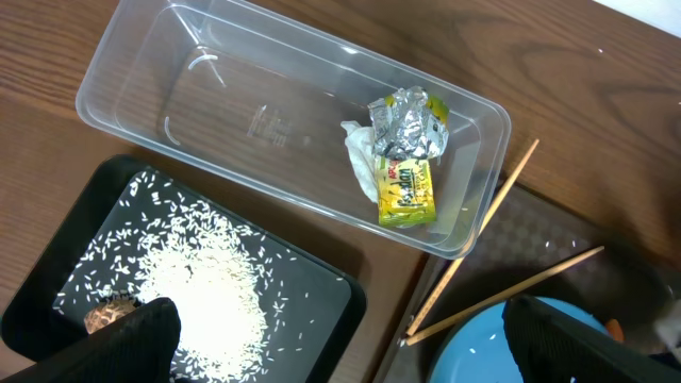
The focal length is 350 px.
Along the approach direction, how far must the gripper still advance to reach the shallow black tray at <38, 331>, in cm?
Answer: ~15.3 cm
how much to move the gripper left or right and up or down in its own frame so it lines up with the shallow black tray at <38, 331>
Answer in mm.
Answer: left by 277 mm, then down by 179 mm
